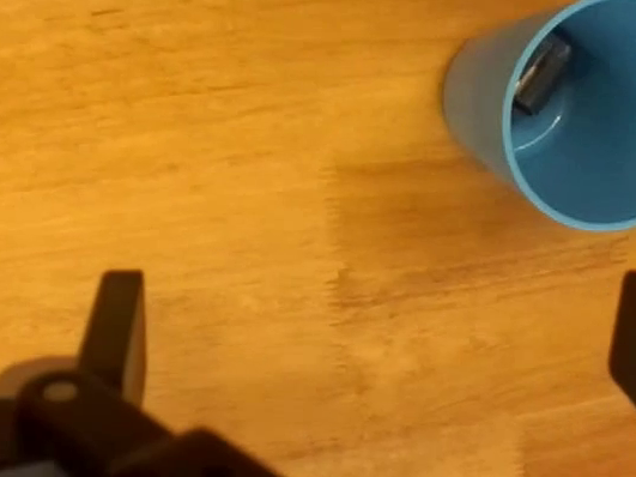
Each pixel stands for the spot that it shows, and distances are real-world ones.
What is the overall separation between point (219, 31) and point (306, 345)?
137 mm

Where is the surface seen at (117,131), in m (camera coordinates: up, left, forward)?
(0.042, 0.079, 0.341)

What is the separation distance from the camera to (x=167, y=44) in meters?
0.336

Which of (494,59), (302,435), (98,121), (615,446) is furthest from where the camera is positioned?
(615,446)

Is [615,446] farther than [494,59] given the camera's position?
Yes

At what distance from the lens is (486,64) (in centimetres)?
31.6

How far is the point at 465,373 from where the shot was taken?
39.7 cm

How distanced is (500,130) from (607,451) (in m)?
0.198

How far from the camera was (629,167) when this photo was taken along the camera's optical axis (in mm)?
318

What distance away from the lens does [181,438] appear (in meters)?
0.097

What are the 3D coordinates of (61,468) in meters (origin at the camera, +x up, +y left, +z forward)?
(-0.027, 0.031, 0.104)

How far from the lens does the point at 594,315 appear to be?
403 mm

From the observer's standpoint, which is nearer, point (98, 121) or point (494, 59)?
point (494, 59)

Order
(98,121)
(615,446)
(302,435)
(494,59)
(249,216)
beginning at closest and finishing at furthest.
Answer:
1. (494,59)
2. (98,121)
3. (249,216)
4. (302,435)
5. (615,446)

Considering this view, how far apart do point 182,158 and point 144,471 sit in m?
0.267

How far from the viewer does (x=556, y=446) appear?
415 millimetres

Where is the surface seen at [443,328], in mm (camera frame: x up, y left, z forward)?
(-39, -54, 390)

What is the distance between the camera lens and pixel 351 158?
0.363 m

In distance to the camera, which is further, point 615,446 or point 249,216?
point 615,446

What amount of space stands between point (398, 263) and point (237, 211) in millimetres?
73

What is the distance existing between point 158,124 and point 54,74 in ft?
0.146

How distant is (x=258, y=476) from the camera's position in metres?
0.092

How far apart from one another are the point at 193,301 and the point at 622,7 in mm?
194
